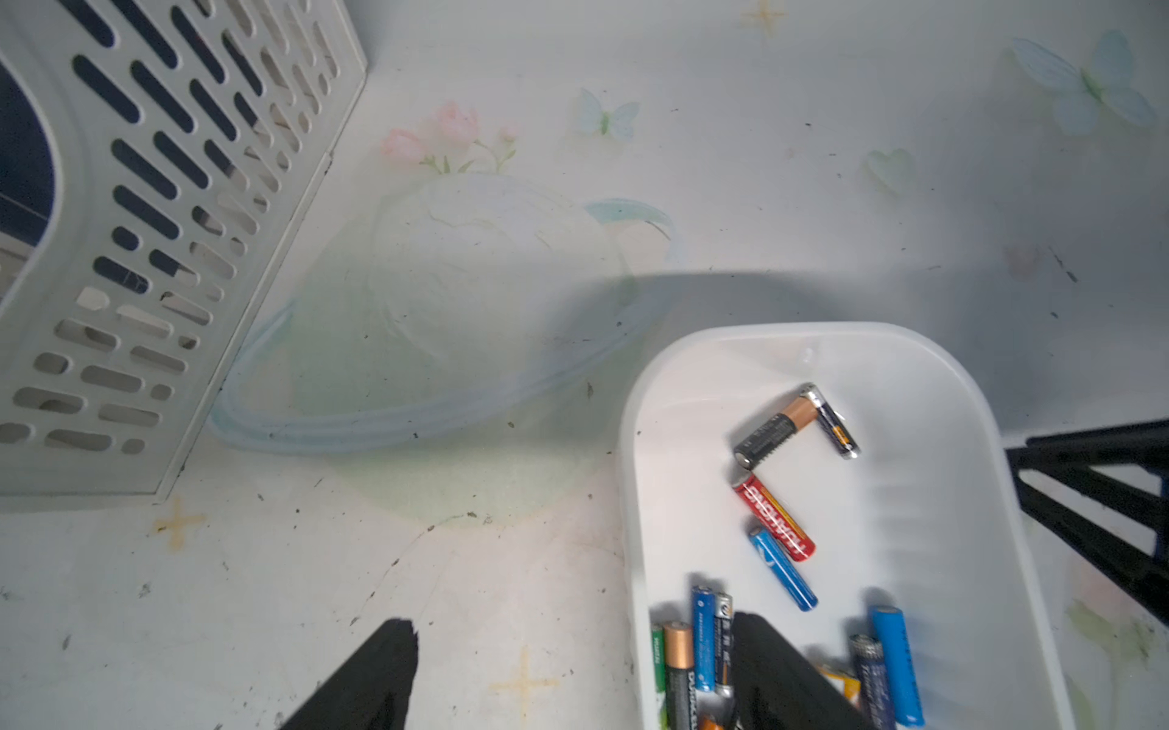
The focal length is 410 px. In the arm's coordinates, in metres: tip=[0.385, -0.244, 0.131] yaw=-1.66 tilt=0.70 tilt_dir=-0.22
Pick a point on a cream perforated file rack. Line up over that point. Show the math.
Cream perforated file rack: at (159, 221)
Where the gripper would land: (548, 543)
Gap right in the image ~ -0.159 m
Gap up in the image ~ 0.124 m
Image right, in the arm's axes = (cos(yaw), sin(yaw)) = (cos(-1.66), sin(-1.66)) = (-0.089, -0.996)
Image up, in the arm's axes = (-sin(yaw), cos(yaw)) = (0.996, -0.089)
Move = gap right * image right + gap up * image up = -0.159 * (-0.089, -0.996) + 0.124 * (0.996, -0.089) = (0.138, 0.147) m
New position = tip + move = (0.385, -0.244) + (0.138, 0.147) = (0.523, -0.097) m
Length of the move = sqrt(0.138**2 + 0.147**2) = 0.202 m
Already lined up (within 0.02 m)? 0.202 >= 0.02, so no
